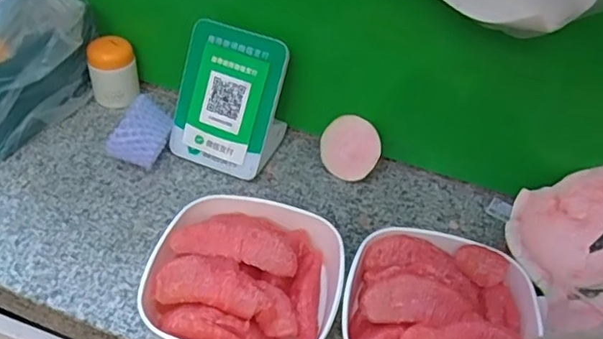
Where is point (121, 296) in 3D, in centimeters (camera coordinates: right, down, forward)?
(-16.7, 11.8, 50.8)

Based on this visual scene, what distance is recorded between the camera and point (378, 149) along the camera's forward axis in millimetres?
624

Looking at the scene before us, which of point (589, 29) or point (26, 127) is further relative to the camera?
point (26, 127)

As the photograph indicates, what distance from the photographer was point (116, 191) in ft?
1.97

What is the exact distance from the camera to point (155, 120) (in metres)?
0.62

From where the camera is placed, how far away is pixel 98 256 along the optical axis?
538 millimetres

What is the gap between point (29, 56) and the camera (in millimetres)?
577

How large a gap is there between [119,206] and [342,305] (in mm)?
271

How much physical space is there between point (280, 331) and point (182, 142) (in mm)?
276

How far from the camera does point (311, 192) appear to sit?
0.62m

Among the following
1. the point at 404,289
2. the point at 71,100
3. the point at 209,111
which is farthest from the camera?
the point at 71,100

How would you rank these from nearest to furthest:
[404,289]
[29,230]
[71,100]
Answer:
[404,289] → [29,230] → [71,100]

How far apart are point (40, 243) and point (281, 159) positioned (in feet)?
0.90

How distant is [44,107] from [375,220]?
408 millimetres

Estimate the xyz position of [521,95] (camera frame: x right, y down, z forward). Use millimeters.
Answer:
(235, -79, 583)

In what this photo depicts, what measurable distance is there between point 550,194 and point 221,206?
336 mm

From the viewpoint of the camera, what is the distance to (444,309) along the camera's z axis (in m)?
0.45

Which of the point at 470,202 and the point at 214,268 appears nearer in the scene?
the point at 214,268

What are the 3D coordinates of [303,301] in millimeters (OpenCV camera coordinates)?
(2, 113, 470)

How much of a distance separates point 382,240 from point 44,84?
17.06 inches

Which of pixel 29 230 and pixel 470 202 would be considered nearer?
pixel 29 230

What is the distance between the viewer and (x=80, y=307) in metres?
0.50

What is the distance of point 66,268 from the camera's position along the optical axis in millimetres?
525
